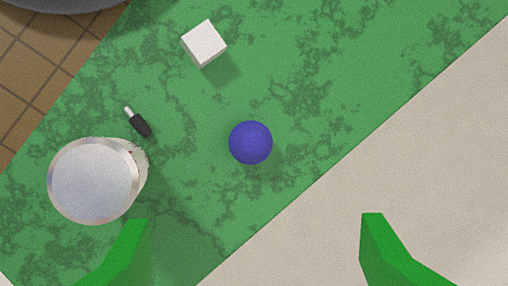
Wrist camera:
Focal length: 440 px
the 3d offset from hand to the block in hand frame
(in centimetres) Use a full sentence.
Measured from the fingertips in the gripper frame, the block lies 4.1 cm left, 3.6 cm up and 24.1 cm forward.

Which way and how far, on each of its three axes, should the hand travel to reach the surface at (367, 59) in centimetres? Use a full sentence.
To bring the fingertips to the surface at (367, 59), the gripper must move 11.5 cm right, 1.3 cm up and 29.3 cm forward.

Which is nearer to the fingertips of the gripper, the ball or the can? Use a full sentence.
Relative to the fingertips, the closer of the ball and the can is the can.

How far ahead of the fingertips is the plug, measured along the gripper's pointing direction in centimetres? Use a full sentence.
Counting only the direction the gripper points, the plug is ahead of the jaw tips by 22.4 cm.

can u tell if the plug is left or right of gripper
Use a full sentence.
For alignment with the plug, the direction of travel is left.

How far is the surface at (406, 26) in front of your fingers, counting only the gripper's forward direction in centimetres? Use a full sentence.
Along where the gripper points, the separation between its tips and the surface at (406, 26) is 31.1 cm.

